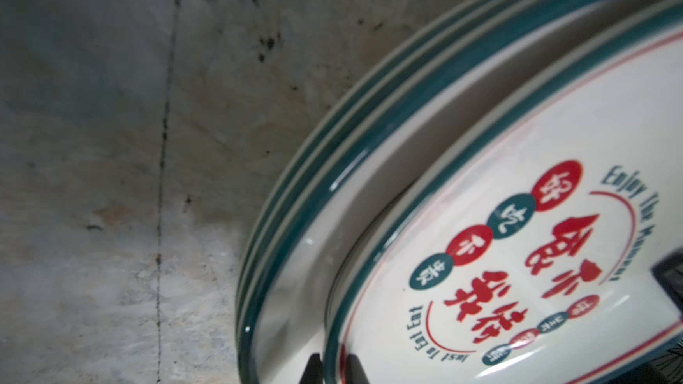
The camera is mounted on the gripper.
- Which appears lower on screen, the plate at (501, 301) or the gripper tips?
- the gripper tips
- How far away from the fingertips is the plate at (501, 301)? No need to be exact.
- 3 inches
